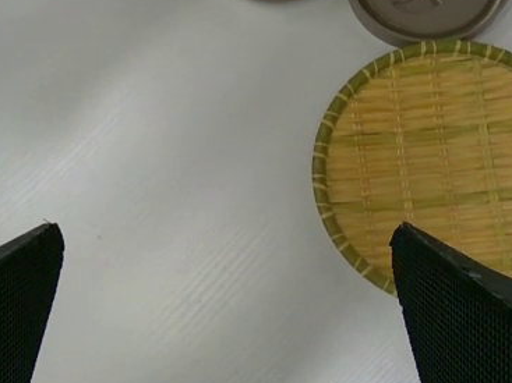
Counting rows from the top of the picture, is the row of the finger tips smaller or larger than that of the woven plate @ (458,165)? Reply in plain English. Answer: The row number is larger for the finger tips.
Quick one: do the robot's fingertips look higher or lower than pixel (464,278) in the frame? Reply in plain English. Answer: The robot's fingertips are higher in the frame.
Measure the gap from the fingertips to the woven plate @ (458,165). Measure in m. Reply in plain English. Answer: 0.262 m, roughly.
